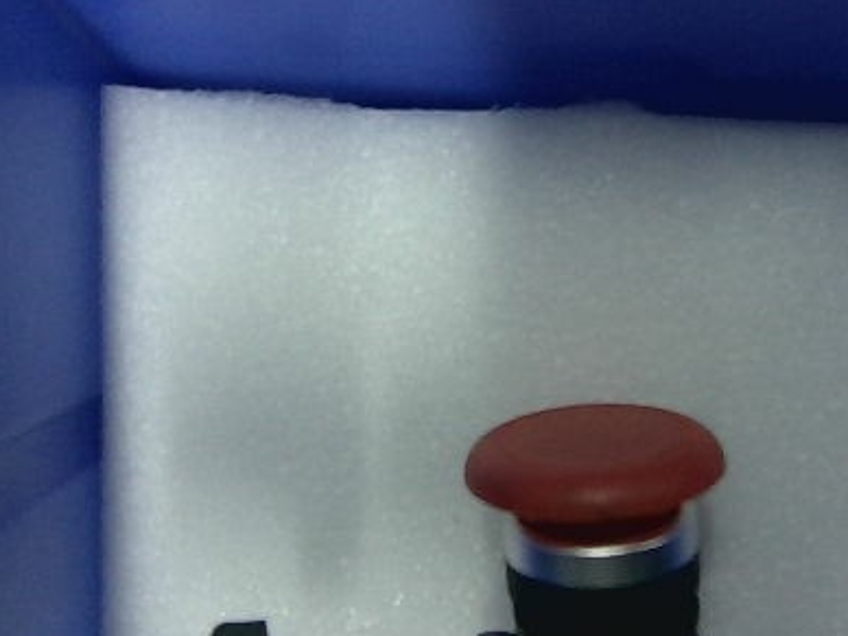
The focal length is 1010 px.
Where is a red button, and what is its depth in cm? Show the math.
Position in the image: (599, 473)
Opposite edges: (466, 474), (722, 474)
Apparent span = 722 − 466 = 256 px
Actual span ≈ 3.7 cm
Depth = focal length × actual span / apparent span = 1010 × 3.7 / 256 = 14.6 cm
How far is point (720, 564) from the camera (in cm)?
17.4
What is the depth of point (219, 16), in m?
0.150
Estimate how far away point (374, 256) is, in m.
0.169
